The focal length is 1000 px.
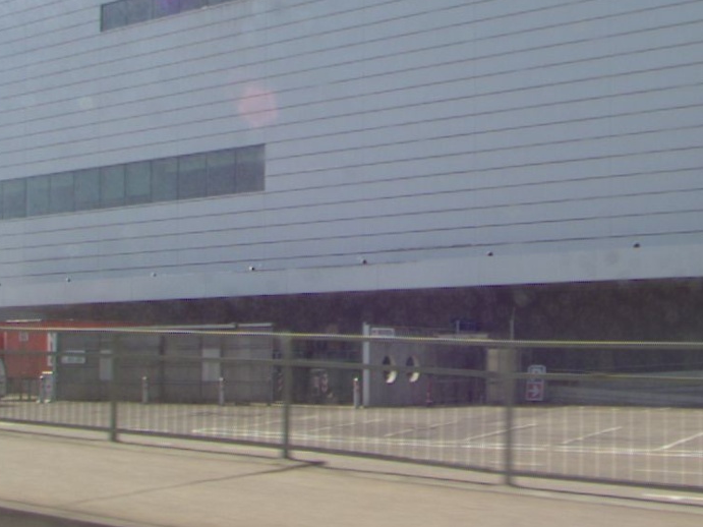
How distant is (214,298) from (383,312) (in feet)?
27.4

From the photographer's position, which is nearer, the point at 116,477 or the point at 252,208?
the point at 116,477

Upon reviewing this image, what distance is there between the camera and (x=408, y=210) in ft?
161

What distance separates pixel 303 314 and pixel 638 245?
18.7 metres

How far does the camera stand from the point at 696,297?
41.3m

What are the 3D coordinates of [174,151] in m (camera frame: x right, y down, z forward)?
(-9.89, -6.07, 58.32)

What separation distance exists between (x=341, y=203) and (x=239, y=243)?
686 centimetres

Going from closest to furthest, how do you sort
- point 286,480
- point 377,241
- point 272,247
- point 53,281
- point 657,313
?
point 286,480 → point 657,313 → point 377,241 → point 272,247 → point 53,281

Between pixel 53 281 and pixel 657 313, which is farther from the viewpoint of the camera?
pixel 53 281

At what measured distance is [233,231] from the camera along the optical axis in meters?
55.4

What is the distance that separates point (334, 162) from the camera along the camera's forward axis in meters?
51.8

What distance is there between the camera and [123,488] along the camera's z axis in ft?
27.2

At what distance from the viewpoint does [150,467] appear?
942cm

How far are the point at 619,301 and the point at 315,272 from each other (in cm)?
1366

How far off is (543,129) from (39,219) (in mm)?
34174

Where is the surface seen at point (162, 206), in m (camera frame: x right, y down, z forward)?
(-10.69, -3.09, 58.53)

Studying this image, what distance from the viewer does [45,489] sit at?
325 inches

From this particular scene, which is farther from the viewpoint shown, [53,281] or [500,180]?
[53,281]

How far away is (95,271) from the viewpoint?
201ft

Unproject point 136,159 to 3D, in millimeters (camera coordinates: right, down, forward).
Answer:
(-12405, -5747, 60037)

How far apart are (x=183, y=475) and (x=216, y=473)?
289mm

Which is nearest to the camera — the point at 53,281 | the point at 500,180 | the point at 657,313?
the point at 657,313

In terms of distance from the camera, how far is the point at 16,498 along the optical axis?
791cm
